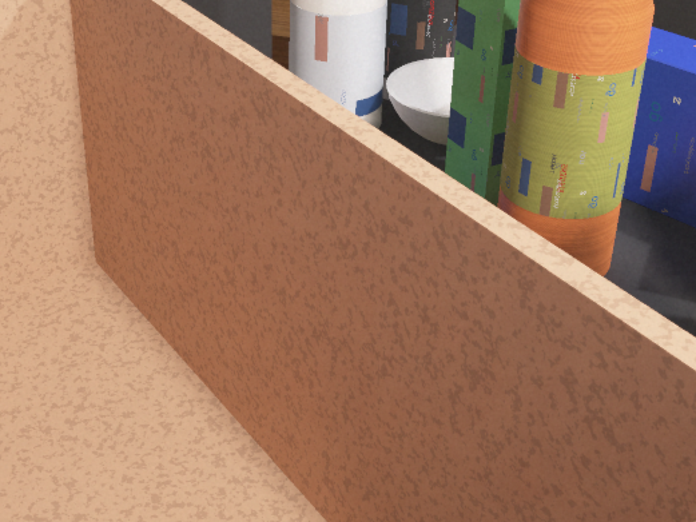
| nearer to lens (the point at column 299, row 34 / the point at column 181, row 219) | point at column 181, row 219 |
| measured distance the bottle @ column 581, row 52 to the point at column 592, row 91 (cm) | 2.0 |
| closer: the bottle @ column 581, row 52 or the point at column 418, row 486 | point at column 418, row 486 |
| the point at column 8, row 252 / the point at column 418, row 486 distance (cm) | 26.8 |
